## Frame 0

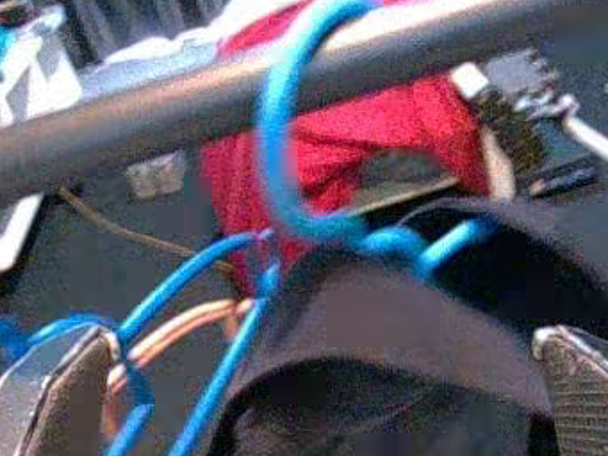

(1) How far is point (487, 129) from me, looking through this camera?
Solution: 1.020 m.
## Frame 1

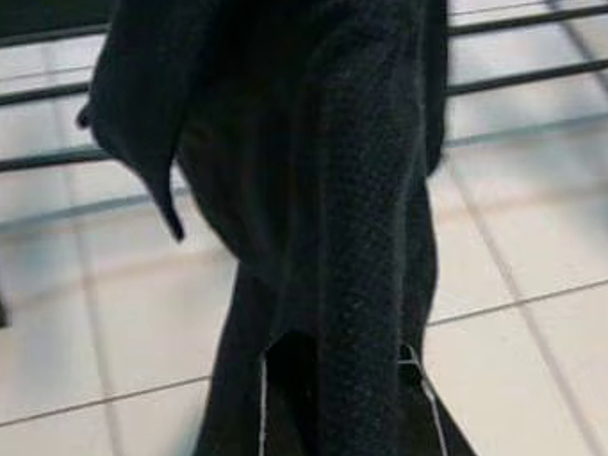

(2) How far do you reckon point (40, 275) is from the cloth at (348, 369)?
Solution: 0.878 m.
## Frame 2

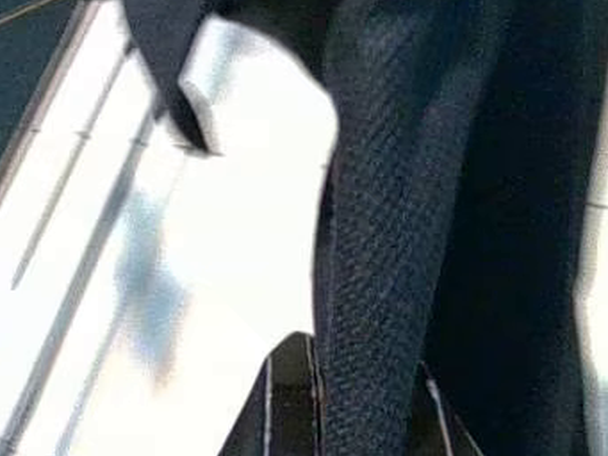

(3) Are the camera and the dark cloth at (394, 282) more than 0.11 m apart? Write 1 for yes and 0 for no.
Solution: 0
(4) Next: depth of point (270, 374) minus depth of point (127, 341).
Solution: -0.951 m.
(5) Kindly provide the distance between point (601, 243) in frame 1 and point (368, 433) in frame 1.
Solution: 0.999 m.
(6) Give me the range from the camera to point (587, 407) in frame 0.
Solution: 0.096 m.
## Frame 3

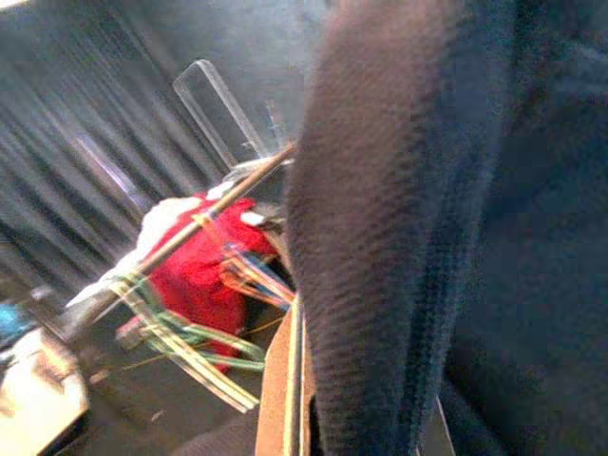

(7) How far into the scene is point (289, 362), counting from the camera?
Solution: 0.073 m.
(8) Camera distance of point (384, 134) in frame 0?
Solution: 1.048 m.
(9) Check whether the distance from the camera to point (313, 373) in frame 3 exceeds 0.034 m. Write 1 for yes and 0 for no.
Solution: 1
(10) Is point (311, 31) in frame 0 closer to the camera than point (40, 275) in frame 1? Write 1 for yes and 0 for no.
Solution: 1
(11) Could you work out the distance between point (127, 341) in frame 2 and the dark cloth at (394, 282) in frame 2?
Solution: 1.009 m.
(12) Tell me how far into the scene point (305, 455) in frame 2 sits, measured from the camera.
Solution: 0.075 m.
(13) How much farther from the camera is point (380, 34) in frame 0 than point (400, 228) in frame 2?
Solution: 0.088 m.
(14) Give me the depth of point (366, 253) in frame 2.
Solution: 0.074 m.
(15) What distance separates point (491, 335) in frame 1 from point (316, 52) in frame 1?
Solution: 0.837 m.
